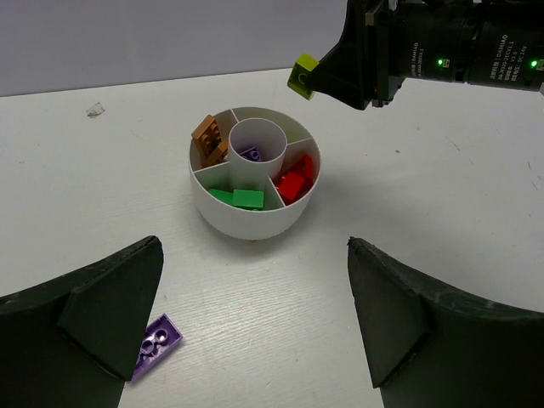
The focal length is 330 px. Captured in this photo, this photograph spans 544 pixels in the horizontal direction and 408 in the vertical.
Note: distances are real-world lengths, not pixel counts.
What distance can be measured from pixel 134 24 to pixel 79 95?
14.1cm

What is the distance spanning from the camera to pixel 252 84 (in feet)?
1.86

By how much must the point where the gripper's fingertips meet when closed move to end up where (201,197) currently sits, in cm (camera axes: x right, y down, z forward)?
(-6.4, -2.7, 20.9)

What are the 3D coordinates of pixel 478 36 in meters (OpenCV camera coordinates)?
(0.151, -0.120, 0.233)

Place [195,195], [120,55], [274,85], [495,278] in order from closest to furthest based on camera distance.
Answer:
[195,195], [495,278], [120,55], [274,85]

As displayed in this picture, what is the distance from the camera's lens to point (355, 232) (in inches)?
17.66

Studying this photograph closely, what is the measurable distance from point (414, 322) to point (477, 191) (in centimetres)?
52.3

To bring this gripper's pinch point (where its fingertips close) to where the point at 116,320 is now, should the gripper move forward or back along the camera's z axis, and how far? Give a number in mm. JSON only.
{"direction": "back", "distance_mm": 44}

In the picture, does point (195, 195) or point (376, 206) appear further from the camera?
point (376, 206)

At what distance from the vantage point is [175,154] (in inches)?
18.69

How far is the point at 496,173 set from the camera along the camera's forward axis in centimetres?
53.7

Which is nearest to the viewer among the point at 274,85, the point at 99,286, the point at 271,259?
the point at 99,286

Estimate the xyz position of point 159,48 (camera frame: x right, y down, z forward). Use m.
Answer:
(-0.160, -0.239, 0.498)

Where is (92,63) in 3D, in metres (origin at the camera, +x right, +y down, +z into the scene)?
(-0.255, -0.212, 0.487)

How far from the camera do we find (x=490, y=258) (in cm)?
45.5

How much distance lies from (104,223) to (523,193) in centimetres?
61.8

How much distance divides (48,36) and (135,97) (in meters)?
0.13

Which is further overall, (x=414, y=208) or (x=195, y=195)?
(x=414, y=208)

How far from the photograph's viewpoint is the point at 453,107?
60.8cm

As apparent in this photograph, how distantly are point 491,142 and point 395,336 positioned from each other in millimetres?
617

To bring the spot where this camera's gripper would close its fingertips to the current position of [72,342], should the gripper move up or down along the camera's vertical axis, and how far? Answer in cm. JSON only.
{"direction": "down", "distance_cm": 1.7}

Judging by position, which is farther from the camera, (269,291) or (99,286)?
(269,291)

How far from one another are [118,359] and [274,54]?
0.56 metres

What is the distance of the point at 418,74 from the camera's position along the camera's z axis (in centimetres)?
27.1

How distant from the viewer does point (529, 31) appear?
219 mm

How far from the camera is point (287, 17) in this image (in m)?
0.52

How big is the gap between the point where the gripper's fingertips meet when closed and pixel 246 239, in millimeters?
247
